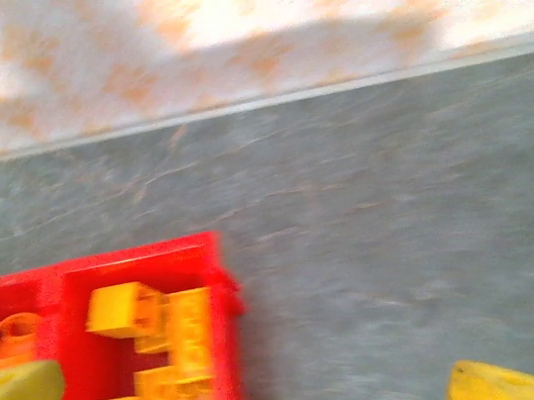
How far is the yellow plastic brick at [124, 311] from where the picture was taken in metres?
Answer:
0.268
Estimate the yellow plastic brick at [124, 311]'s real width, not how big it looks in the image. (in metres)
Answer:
0.051
